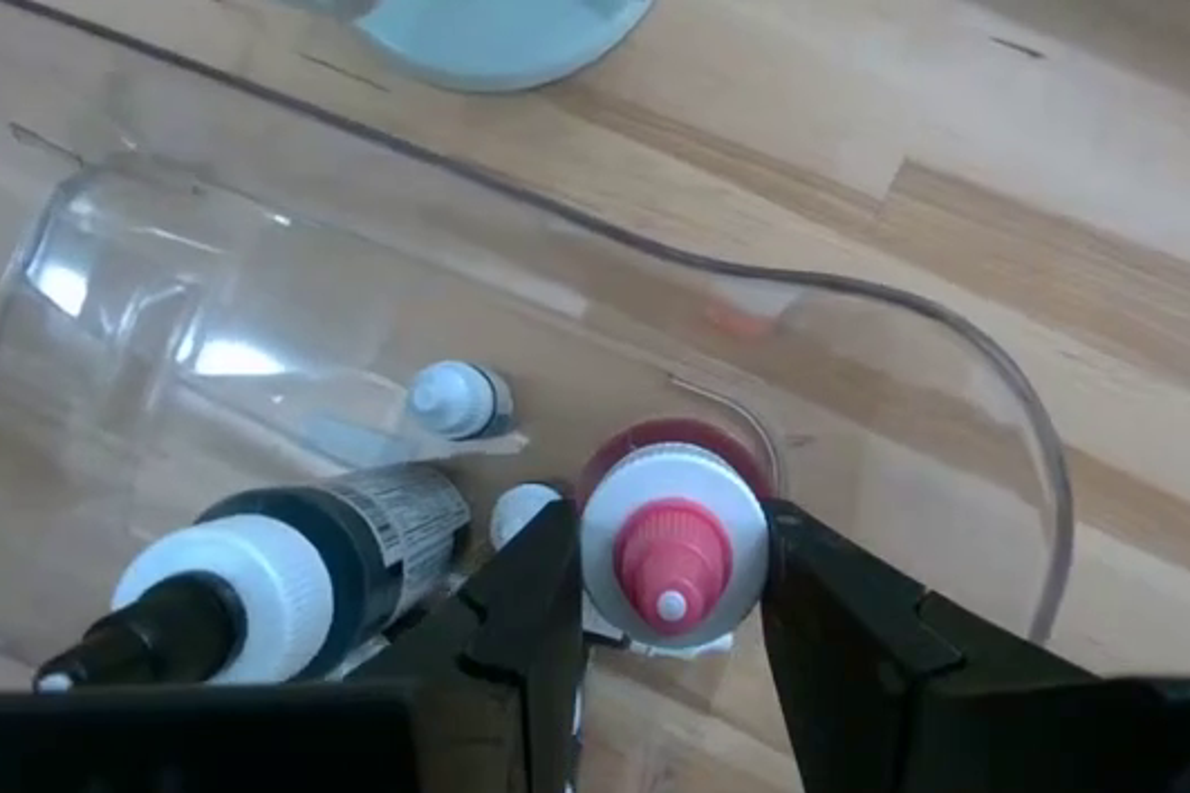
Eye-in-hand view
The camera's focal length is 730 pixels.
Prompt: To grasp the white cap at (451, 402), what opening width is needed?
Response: 0.021 m

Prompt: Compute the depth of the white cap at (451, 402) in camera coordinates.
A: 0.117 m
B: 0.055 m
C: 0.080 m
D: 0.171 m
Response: D

